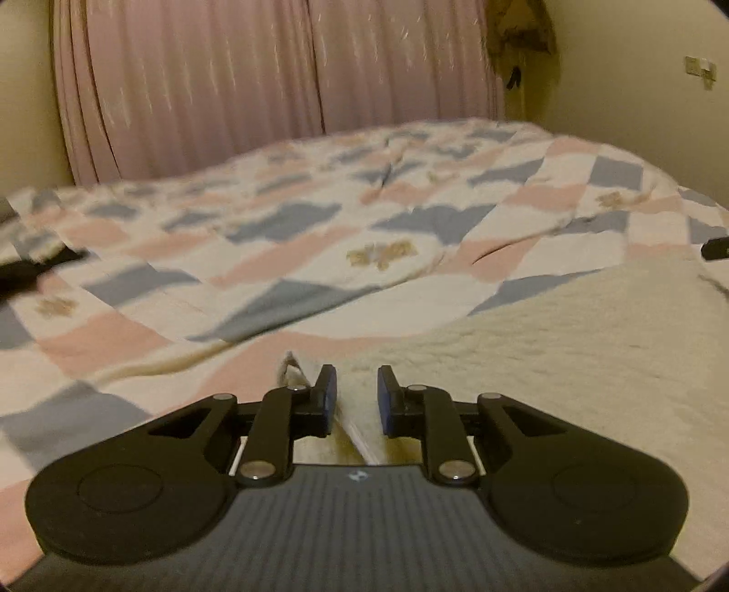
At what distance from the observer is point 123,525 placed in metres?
0.037

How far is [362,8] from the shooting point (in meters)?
1.364

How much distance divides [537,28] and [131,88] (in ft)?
7.394

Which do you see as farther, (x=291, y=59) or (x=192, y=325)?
(x=291, y=59)

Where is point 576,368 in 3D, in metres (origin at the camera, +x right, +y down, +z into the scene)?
(0.123, 0.044, 0.160)

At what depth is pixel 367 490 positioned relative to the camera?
56mm

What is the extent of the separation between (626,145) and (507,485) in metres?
2.087

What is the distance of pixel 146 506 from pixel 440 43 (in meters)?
2.190

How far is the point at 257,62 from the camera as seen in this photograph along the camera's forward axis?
4.634 feet

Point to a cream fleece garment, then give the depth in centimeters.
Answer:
(569, 345), 17.4 centimeters

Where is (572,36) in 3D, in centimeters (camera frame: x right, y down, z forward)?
(126.5, -151.2, 127.2)

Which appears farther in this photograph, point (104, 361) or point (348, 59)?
point (348, 59)

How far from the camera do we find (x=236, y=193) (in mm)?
772

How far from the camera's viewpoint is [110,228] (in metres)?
0.639

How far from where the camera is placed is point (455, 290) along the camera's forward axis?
13.02 inches

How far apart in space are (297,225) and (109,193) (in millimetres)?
810

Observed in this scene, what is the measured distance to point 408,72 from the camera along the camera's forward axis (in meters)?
1.618

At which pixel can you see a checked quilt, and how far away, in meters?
(291,237), 0.507 meters

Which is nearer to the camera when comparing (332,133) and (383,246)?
(383,246)
